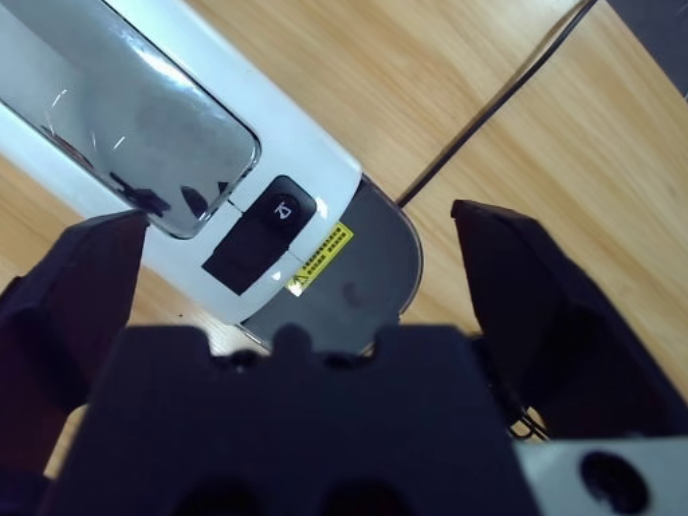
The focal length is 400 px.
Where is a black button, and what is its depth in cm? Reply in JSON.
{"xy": [283, 209], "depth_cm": 15.1}
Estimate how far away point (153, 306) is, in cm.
37.1
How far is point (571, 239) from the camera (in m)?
0.403
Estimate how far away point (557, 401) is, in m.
0.078
